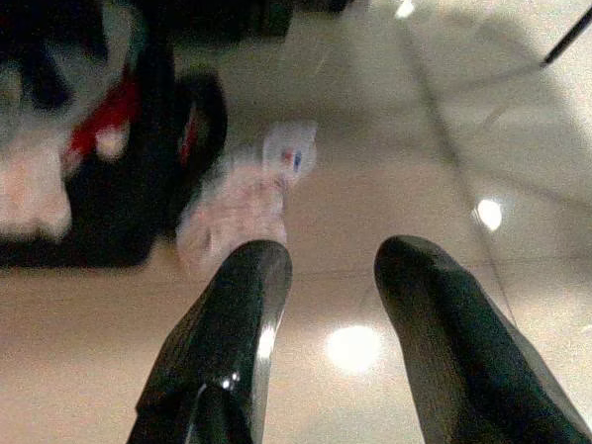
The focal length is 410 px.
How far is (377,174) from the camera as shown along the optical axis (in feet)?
2.79

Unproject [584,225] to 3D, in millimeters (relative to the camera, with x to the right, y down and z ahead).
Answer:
(658, 9, 894)

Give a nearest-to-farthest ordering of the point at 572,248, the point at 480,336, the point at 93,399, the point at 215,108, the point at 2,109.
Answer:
the point at 480,336, the point at 2,109, the point at 93,399, the point at 215,108, the point at 572,248

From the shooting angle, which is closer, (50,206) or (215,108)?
(50,206)

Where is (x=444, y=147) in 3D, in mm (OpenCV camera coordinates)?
(344, -172, 917)

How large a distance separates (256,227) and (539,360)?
657mm

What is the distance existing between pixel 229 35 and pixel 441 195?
61.6 centimetres

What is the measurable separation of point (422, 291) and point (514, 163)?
39.45 inches

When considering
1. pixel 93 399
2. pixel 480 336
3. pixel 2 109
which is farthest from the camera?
pixel 93 399

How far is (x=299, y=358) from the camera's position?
64.4cm

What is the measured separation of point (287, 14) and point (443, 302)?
1.01 m

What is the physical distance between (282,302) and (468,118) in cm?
101.8

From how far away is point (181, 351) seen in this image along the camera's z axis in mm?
62

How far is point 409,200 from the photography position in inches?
32.93

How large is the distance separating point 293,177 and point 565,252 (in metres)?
0.62

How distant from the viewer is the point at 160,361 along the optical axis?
0.06 metres

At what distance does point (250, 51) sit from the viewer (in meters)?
0.94

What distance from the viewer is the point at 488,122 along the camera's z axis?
38.66 inches

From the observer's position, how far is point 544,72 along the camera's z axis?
1123 millimetres

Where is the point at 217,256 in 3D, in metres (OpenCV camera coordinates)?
(-0.130, 0.057, 0.667)

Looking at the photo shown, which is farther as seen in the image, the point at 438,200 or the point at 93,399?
the point at 438,200

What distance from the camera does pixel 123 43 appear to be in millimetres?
588
